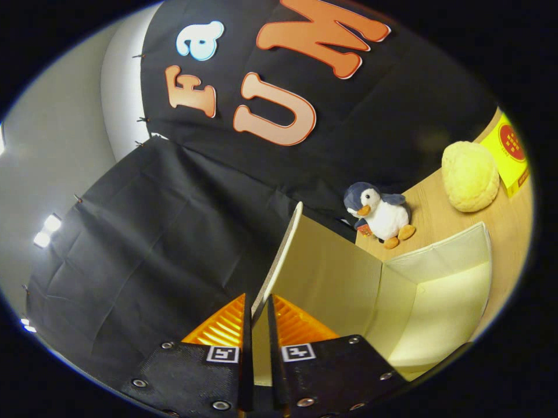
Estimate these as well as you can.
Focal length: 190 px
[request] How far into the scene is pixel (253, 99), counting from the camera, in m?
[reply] 0.579 m
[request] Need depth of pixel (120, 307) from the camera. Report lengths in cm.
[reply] 46.3 cm
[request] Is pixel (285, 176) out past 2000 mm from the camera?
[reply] no
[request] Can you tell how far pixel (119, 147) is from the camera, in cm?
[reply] 175.2 cm
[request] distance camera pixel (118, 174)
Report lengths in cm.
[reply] 80.0 cm
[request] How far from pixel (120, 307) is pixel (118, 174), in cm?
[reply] 83.7 cm
